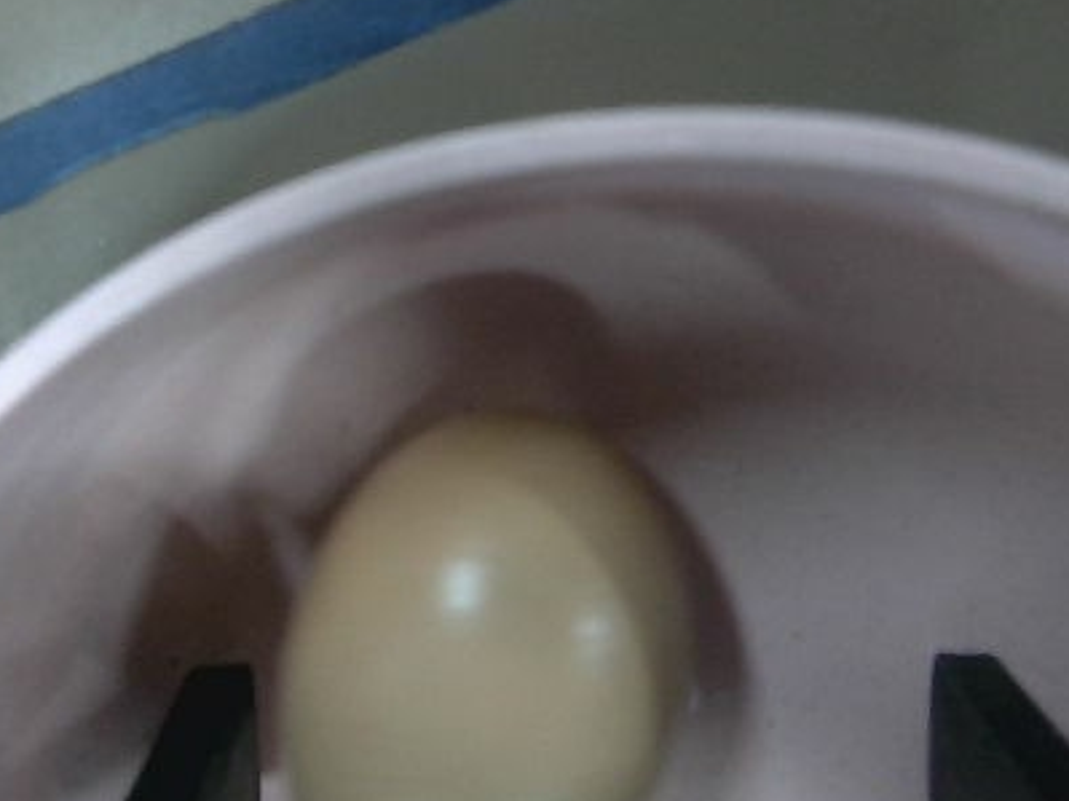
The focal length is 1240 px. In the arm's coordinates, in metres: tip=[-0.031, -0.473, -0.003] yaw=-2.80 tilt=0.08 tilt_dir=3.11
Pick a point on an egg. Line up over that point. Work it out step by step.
Egg: at (472, 663)
Where the gripper would land: (588, 707)
Gap right in the picture ≈ -0.015 m
Gap up in the picture ≈ 0.014 m
Picture right, in the arm's axes = (cos(yaw), sin(yaw)) = (cos(-2.80), sin(-2.80)) = (-0.942, -0.335)
Picture up, in the arm's axes = (-sin(yaw), cos(yaw)) = (0.335, -0.942)
Move = gap right * picture right + gap up * picture up = -0.015 * (-0.942, -0.335) + 0.014 * (0.335, -0.942) = (0.019, -0.008) m
Goal = tip + move = (-0.031, -0.473) + (0.019, -0.008) = (-0.012, -0.481) m
Distance to move = sqrt(0.019^2 + (-0.008)^2) = 0.021 m
Lined up to begin with (within 0.02 m)? 0.021 >= 0.02, so no
